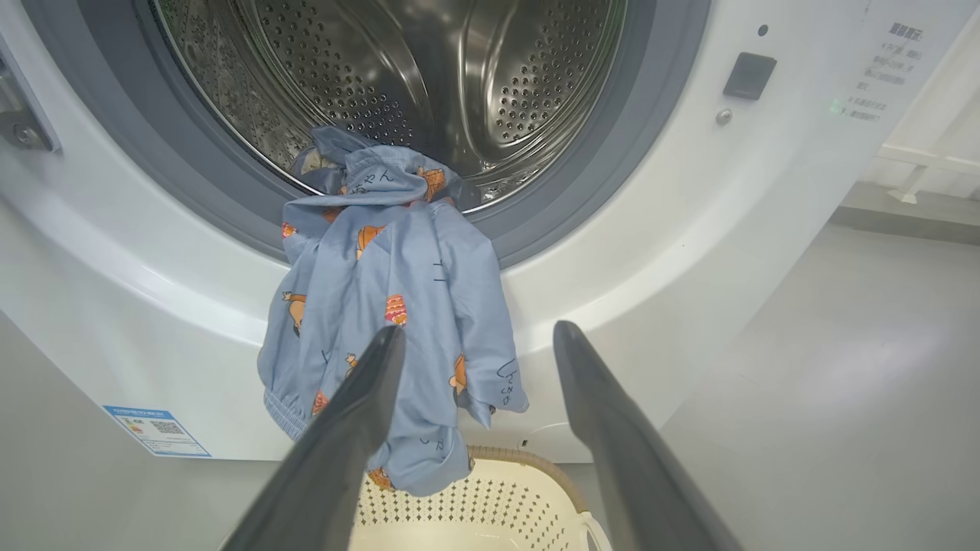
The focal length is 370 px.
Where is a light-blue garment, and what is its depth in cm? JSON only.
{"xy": [419, 284], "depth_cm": 24.8}
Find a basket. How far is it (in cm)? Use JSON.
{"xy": [511, 507], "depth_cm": 38.9}
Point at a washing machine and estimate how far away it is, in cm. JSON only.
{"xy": [661, 128], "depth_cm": 21.5}
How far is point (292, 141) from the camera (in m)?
0.50
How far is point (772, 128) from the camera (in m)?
0.21
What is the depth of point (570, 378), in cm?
8.4
